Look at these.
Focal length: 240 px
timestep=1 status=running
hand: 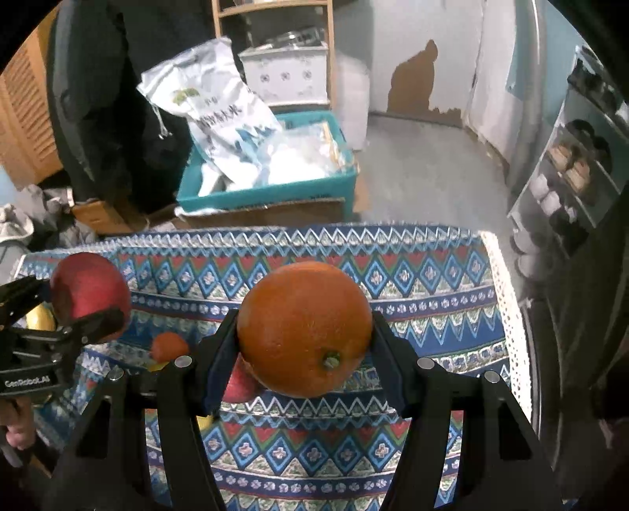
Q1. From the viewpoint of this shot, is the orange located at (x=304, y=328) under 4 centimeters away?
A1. no

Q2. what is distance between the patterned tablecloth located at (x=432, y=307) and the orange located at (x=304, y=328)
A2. 24.1 centimeters

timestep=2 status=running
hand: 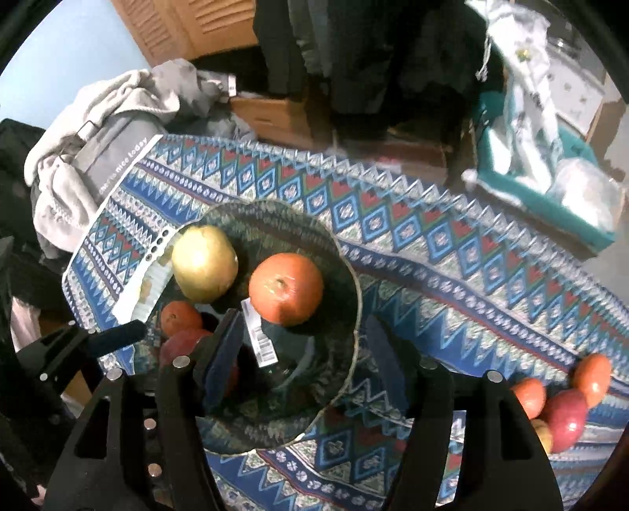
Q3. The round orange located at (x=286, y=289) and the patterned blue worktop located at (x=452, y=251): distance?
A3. 15.6 centimeters

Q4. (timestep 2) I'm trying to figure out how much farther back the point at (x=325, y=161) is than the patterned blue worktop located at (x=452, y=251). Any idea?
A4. 8.2 centimeters

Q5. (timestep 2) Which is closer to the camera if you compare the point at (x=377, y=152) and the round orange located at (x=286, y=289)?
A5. the round orange located at (x=286, y=289)

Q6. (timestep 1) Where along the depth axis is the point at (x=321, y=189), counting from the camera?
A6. 43.5 centimeters

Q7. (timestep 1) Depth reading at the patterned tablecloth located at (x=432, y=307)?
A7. 26.3 centimeters

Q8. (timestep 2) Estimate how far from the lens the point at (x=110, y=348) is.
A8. 12.9 centimeters

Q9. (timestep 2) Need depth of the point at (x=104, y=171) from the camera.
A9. 36.9 centimeters

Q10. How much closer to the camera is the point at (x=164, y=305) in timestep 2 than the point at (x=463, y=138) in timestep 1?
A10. 91.0 centimeters

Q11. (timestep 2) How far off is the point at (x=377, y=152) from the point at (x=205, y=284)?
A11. 60.1 centimeters

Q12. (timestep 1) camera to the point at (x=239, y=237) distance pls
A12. 31.3 centimeters

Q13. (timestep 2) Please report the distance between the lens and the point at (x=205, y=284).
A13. 21.8 centimeters

